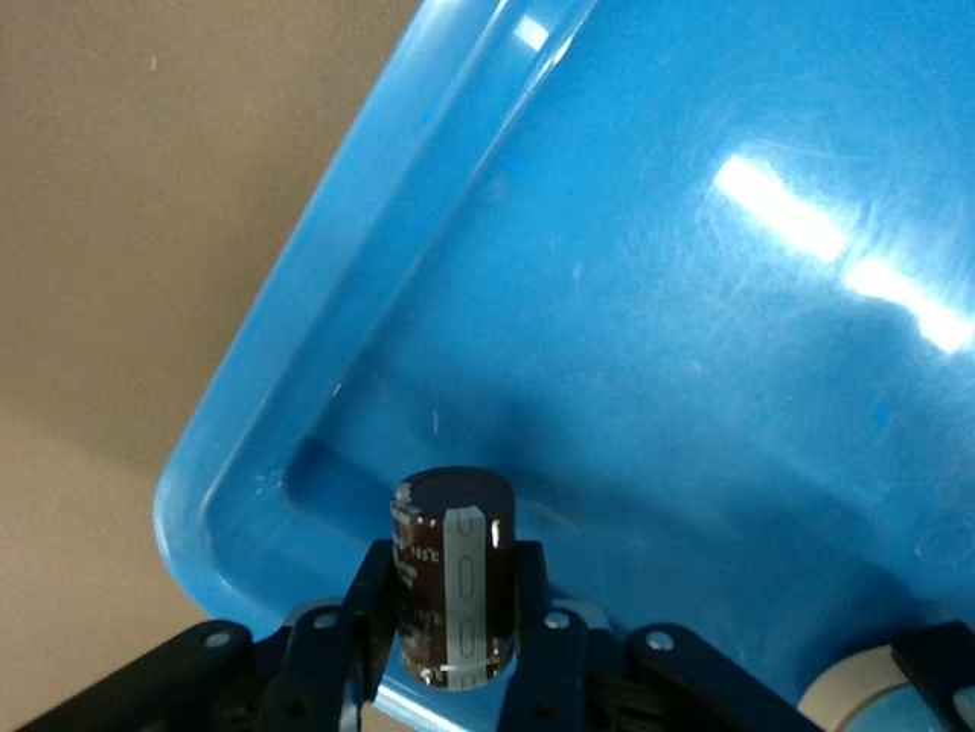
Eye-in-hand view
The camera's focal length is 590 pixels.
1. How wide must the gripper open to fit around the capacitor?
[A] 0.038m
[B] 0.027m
[B] 0.027m
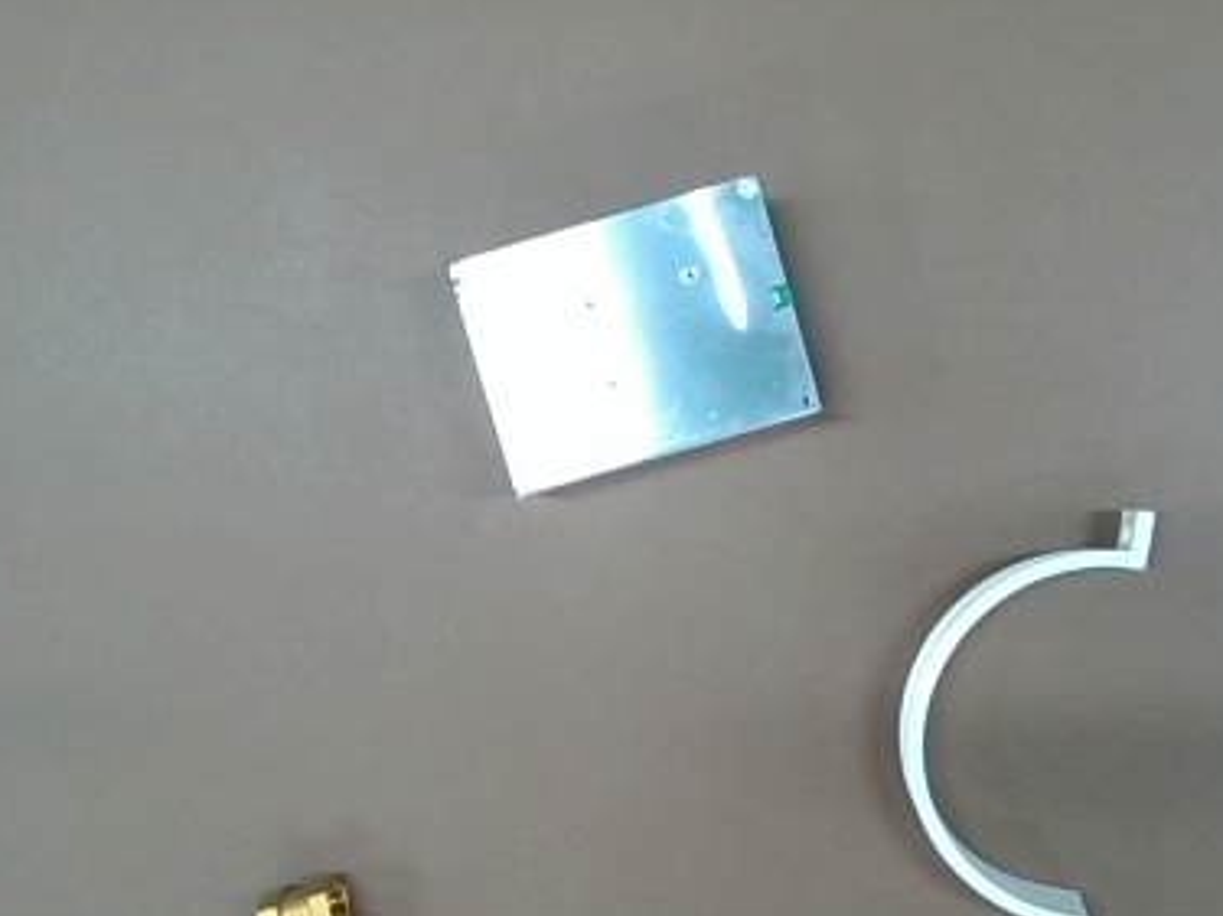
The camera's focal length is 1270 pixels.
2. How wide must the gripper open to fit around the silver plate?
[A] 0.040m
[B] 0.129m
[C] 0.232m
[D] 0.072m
[B] 0.129m
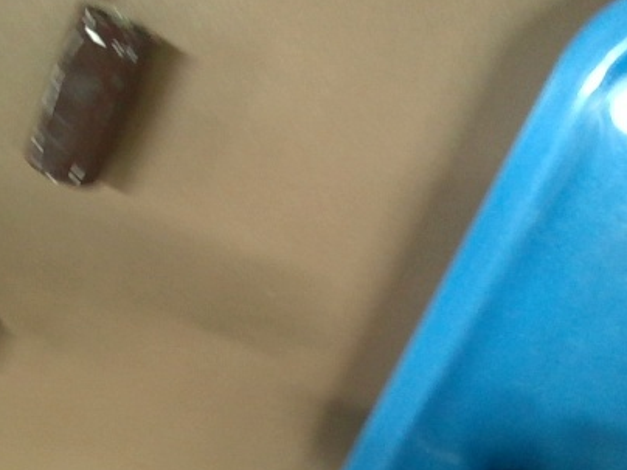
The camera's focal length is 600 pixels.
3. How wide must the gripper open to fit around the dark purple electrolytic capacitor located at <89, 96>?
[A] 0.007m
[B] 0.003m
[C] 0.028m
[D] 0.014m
[C] 0.028m
